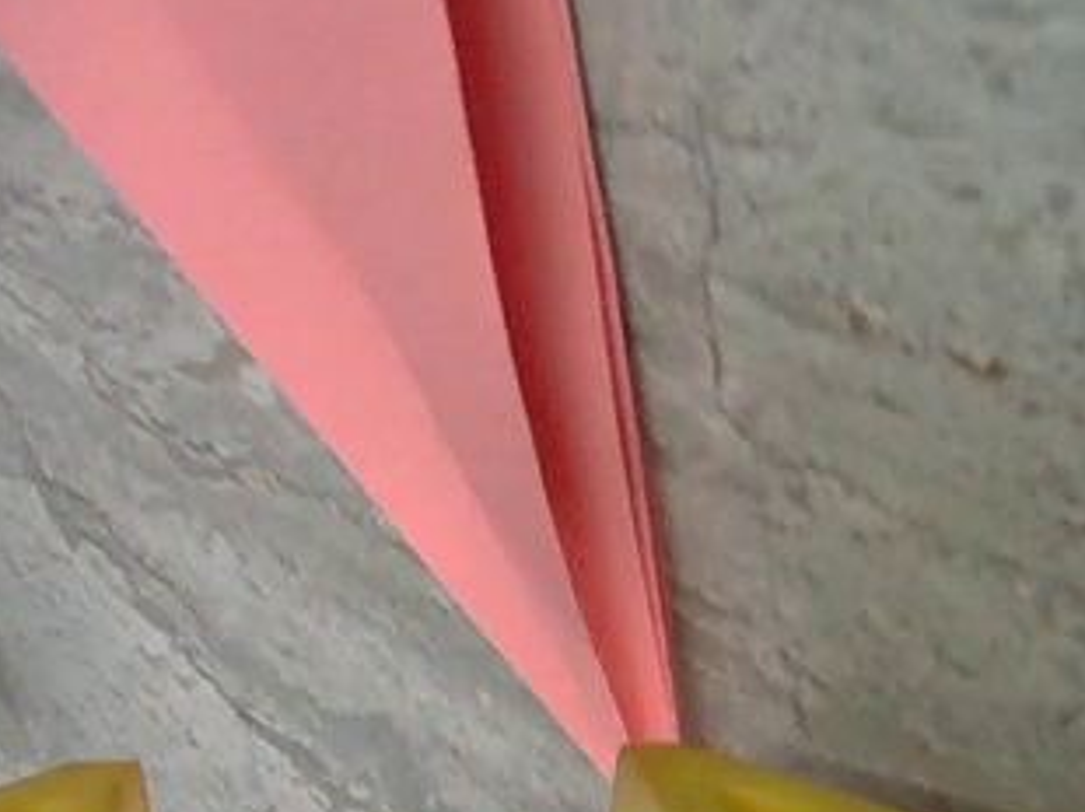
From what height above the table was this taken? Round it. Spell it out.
eight centimetres
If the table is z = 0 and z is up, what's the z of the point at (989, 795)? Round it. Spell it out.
zero centimetres
